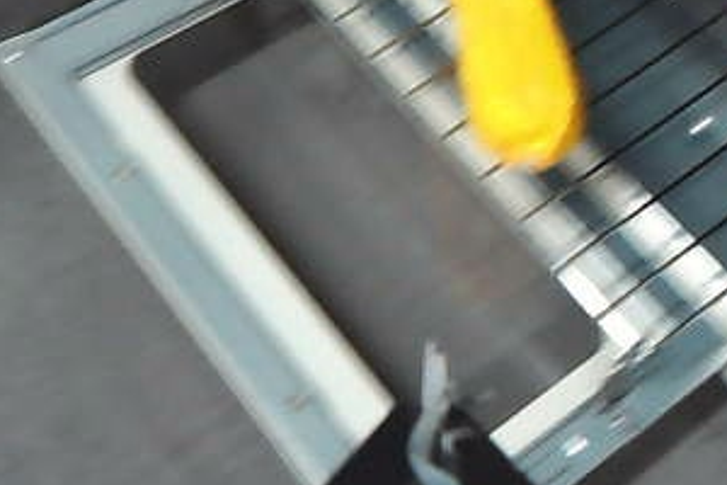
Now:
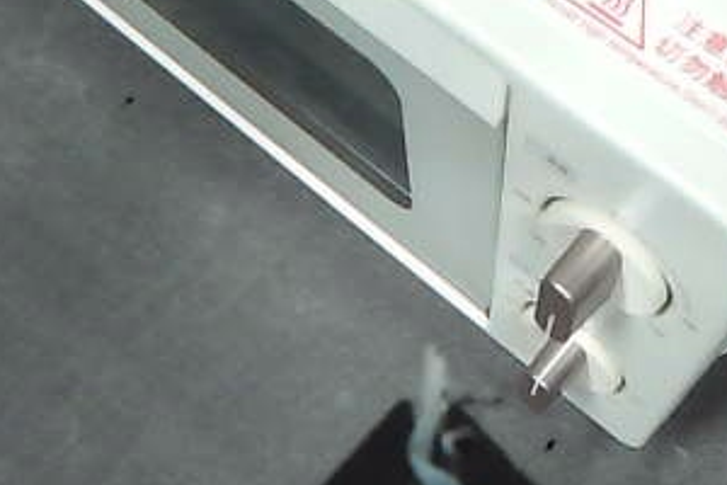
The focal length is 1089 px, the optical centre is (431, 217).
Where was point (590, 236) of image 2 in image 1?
out of view
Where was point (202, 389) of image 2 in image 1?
[467, 374]
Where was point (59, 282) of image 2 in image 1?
[356, 261]
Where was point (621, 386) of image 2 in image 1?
out of view
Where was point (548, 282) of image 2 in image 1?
out of view
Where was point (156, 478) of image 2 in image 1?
hidden
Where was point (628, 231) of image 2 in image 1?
out of view
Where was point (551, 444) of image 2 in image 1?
out of view
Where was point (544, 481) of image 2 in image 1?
out of view
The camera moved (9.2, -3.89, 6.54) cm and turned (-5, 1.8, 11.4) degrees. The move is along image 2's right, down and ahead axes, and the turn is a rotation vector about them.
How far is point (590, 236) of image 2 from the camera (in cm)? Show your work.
In image 1: out of view, so can't triangulate
Estimated depth ≈ 24.2 cm
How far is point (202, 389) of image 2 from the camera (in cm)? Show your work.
In image 1: (467, 374)
Lens distortion: small
With the camera's turn undone = (467, 374) rotated by (5, -1.8, -11.4) degrees = (453, 272)
Shift in x = 453 - 202 = 251 px
Pixels from centre = 453 - 431 = 22 px
Depth = (focal length × move right - pixels from centre × move ahead) / shift = (1089 × 9.2 - 22 × 6.54) / 251 = (10018.8 - 143.88) / 251 = 9874.92 / 251 = 39.3 cm
